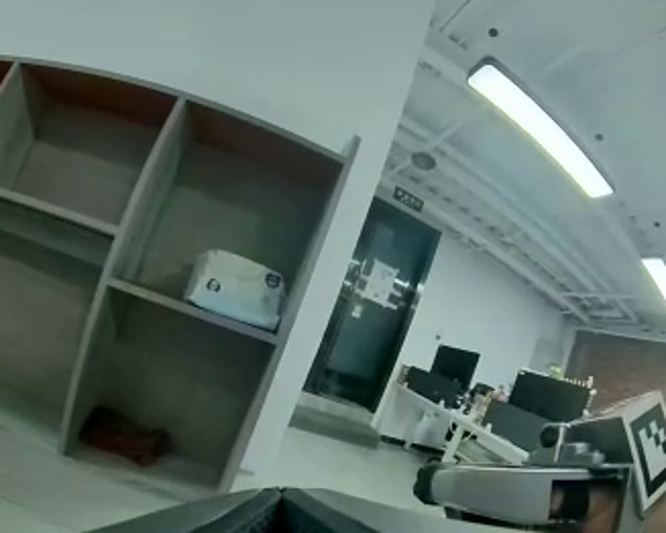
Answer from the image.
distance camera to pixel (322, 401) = 327.1 centimeters
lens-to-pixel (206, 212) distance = 51.1 centimeters
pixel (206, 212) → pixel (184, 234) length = 5.5 centimeters
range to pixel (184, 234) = 49.5 centimeters
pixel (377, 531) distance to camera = 5.9 centimeters
